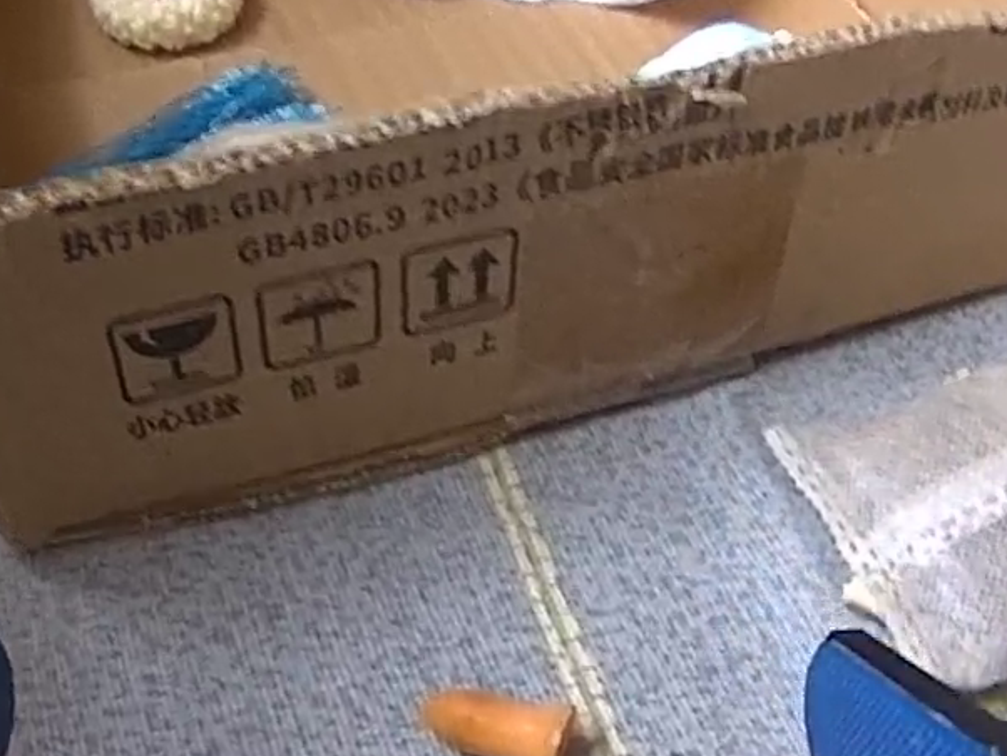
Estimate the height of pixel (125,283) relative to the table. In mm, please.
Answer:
About 62 mm.
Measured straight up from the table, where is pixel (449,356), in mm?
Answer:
About 28 mm.
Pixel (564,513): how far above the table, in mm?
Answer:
About 0 mm.
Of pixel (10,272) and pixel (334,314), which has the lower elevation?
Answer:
Pixel (334,314).
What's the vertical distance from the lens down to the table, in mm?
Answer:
About 190 mm.
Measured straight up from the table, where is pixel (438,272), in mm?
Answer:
About 49 mm.
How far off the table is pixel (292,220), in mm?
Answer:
About 67 mm.
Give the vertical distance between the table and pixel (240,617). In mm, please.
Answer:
About 0 mm.
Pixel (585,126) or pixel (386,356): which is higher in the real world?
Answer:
Pixel (585,126).
